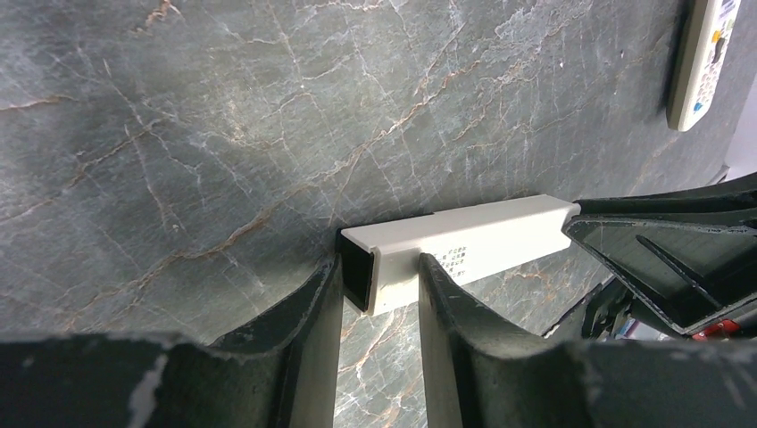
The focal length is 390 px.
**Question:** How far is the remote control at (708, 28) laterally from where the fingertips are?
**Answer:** Right: 22.7 cm.

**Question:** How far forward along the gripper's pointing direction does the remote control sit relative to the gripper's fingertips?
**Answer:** Approx. 18.6 cm.

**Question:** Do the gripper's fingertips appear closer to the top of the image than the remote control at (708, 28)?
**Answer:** No.

